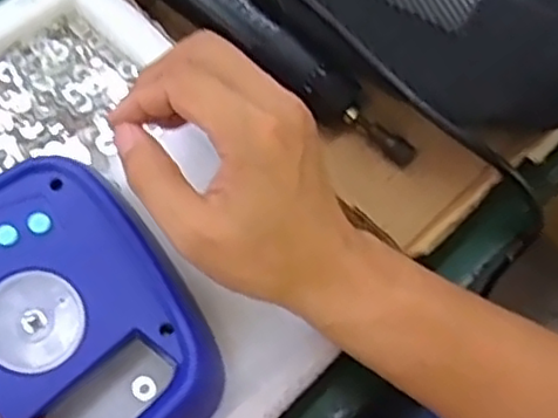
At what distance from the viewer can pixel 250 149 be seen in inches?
13.36

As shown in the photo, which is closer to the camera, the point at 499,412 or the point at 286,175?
the point at 286,175

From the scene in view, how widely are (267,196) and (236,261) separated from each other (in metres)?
0.03

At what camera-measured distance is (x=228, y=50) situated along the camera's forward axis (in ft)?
1.21

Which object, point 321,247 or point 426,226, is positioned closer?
point 321,247

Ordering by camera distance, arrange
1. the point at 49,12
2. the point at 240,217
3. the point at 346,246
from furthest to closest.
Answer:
1. the point at 49,12
2. the point at 346,246
3. the point at 240,217

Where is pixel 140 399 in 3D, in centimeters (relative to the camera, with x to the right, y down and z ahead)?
(-7.6, 10.5, 40.2)

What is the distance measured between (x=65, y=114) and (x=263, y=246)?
0.586 feet

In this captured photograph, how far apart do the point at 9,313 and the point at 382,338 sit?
0.621ft

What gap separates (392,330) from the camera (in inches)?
14.95

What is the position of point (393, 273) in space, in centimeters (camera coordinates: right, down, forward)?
(5.8, 3.3, 39.6)

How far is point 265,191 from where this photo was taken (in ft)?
1.12

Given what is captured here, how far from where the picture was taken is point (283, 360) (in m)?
0.41

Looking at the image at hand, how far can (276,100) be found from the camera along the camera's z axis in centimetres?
35.8

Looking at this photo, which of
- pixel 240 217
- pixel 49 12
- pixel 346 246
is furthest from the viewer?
pixel 49 12

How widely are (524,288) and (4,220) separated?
84.5cm

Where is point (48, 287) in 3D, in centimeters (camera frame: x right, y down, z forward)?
(-12.0, 4.1, 37.7)

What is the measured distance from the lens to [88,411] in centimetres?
39.3

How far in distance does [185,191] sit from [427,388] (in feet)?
0.53

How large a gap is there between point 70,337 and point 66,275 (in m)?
0.03

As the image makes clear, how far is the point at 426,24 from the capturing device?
0.50 metres

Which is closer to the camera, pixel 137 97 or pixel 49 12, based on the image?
pixel 137 97

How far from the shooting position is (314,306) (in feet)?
1.22
